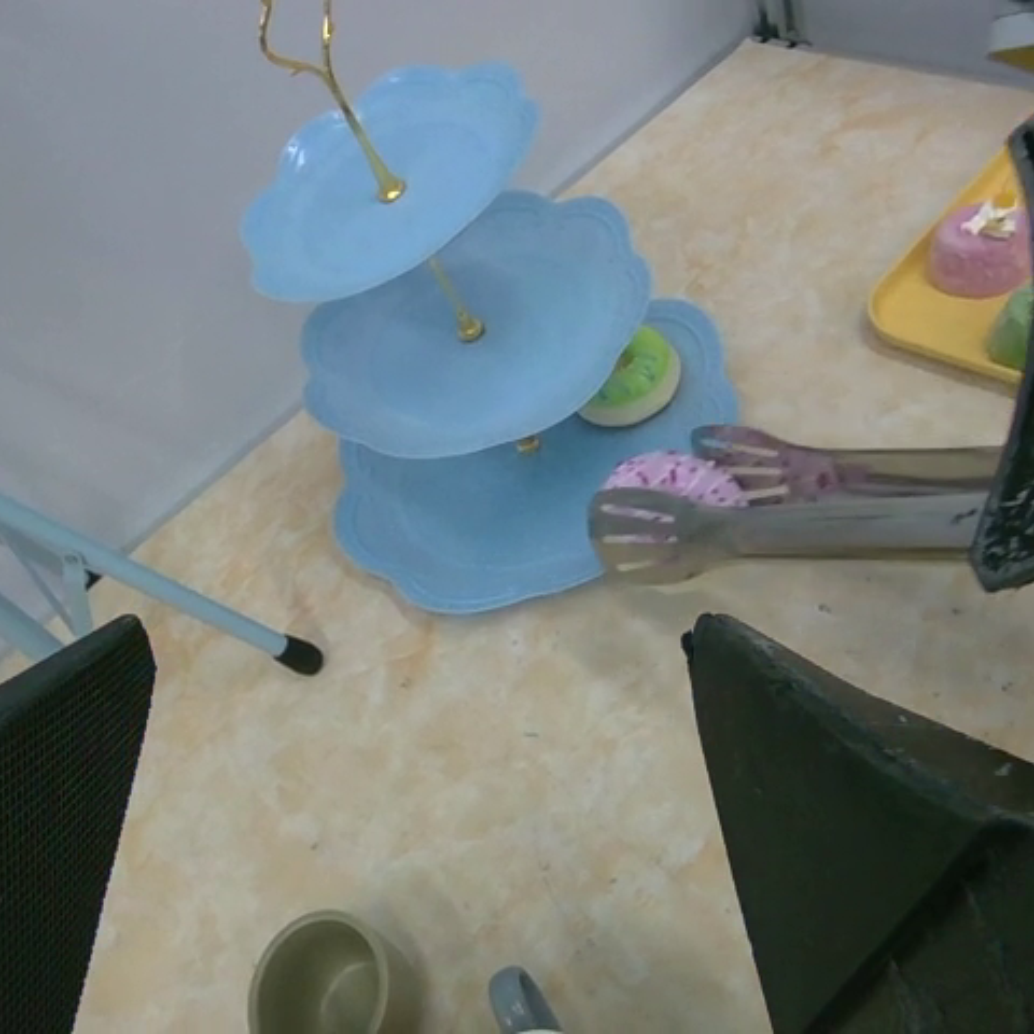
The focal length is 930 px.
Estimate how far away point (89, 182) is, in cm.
59.6
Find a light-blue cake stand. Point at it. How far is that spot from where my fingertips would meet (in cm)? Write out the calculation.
Where the fingertips would meet: at (420, 638), depth: about 14.9 cm
Light-blue cake stand: at (369, 257), depth: about 42.3 cm
Ahead = object depth - fingertip depth = 42.3 - 14.9 = 27.4 cm
Right of the fingertips: about -2.3 cm
Down from the fingertips: about -13.7 cm
Straight-line distance = sqrt(ahead^2 + right^2 + down^2) = sqrt(27.4^2 + (-2.3)^2 + (-13.7)^2) = 30.7 cm
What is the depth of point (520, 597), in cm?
51.5
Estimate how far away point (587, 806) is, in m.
0.443
